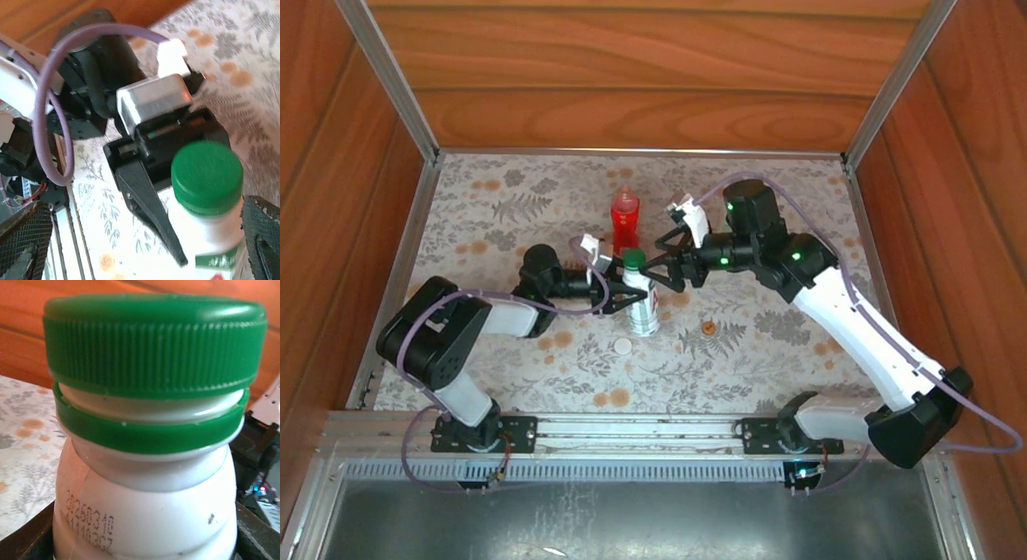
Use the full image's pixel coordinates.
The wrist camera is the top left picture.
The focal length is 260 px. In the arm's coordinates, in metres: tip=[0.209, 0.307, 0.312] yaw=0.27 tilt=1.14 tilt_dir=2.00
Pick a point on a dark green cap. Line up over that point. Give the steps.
Dark green cap: at (206, 174)
Going straight down, the gripper lands at: (195, 252)
Gap right in the picture ≈ 0.020 m
Gap up in the picture ≈ 0.029 m
Picture right, in the arm's axes = (cos(yaw), sin(yaw)) = (cos(0.27), sin(0.27)) = (0.964, 0.267)
Picture up, in the arm's axes = (-sin(yaw), cos(yaw)) = (-0.267, 0.964)
Move = gap right × picture right + gap up × picture up = 0.020 × (0.964, 0.267) + 0.029 × (-0.267, 0.964) = (0.012, 0.033) m
Target = tip + move = (0.209, 0.307) + (0.012, 0.033) = (0.221, 0.340) m
Distance to move = √(0.012² + 0.033²) = 0.035 m
Already lined up (within 0.02 m)? 0.035 ≥ 0.02, so no
